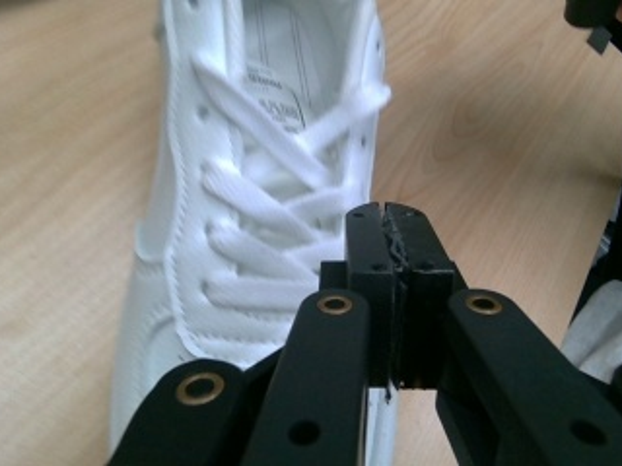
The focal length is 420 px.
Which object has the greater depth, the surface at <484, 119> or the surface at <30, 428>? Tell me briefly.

Farther: the surface at <484, 119>

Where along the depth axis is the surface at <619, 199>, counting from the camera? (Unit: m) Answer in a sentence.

I'd estimate 0.311 m.

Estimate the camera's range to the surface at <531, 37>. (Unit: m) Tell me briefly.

0.361 m from the camera.

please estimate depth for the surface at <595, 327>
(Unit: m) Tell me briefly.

Roughly 0.252 m.

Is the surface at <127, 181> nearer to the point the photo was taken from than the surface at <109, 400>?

nope

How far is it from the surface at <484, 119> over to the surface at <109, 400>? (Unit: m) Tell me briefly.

Looks like 0.279 m.

